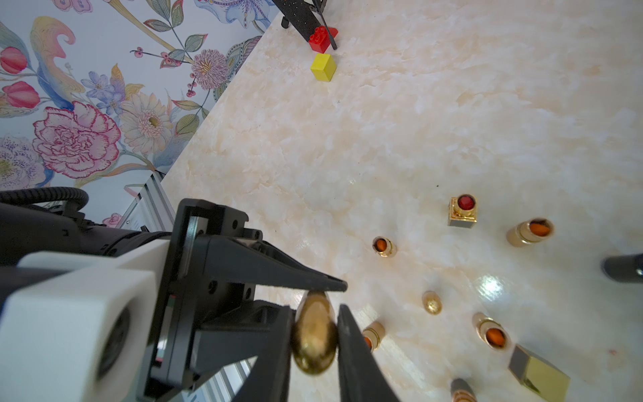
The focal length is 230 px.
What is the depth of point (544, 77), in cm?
25.5
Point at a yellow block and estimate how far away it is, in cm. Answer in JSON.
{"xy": [322, 67], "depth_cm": 37.8}
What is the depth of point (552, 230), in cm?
17.6
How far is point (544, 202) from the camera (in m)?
0.225
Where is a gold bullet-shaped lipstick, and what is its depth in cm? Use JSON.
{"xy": [313, 342], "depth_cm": 7.5}
